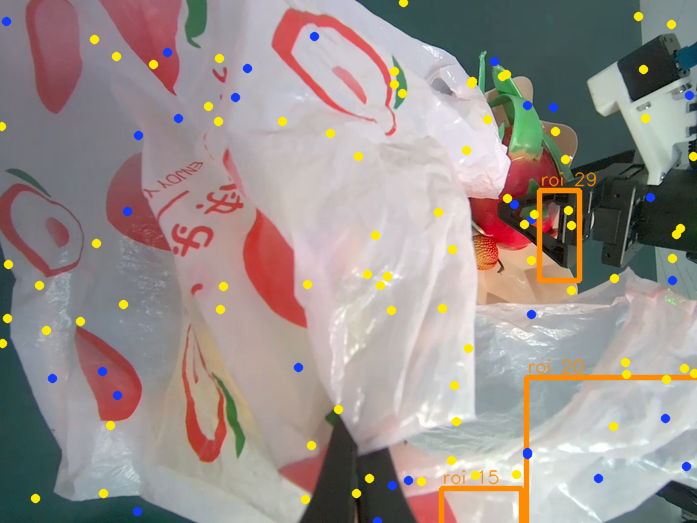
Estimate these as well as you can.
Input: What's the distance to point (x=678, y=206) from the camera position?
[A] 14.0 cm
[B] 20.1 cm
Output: B
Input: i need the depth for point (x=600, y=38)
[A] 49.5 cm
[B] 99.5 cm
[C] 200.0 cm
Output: A
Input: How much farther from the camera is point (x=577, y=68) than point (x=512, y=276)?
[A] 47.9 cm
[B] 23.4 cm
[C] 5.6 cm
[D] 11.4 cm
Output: D
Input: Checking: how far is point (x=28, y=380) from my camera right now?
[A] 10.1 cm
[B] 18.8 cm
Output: B
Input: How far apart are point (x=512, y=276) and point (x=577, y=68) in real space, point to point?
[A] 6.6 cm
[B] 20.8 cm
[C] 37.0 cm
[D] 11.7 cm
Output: C
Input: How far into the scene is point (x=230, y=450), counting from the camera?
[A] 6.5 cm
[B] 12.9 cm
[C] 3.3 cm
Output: B
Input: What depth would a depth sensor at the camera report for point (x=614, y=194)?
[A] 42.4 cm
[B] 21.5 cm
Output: B
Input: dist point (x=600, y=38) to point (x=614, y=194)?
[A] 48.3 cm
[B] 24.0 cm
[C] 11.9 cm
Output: A
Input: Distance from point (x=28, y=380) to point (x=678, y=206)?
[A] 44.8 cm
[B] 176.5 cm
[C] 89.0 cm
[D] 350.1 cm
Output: A
